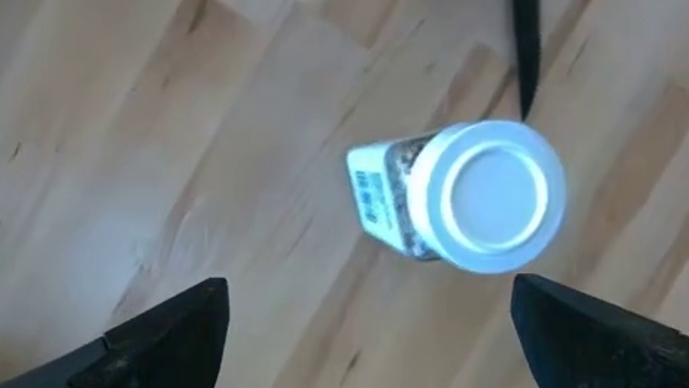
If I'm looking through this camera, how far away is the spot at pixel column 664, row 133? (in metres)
The depth is 0.273 m.
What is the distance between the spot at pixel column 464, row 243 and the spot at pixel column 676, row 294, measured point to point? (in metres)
That's roughly 0.220 m.
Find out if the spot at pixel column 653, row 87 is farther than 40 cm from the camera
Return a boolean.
False
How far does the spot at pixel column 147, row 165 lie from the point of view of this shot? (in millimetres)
The spot at pixel column 147, row 165 sits about 219 mm away.
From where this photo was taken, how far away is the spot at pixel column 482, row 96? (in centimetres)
25.0 cm from the camera.
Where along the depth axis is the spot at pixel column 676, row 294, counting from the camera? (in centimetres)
It's 28.3 cm away.
